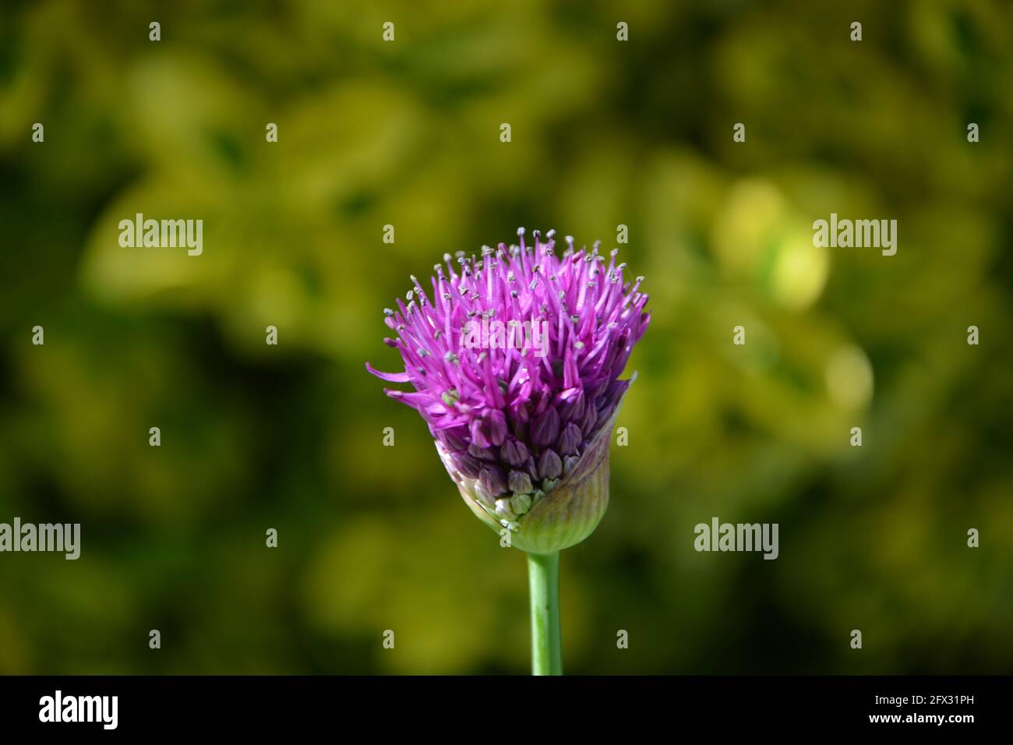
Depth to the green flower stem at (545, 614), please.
29.7cm
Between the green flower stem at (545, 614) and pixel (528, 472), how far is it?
2.5cm
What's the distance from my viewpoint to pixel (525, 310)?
30.6cm
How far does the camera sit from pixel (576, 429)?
29.8cm
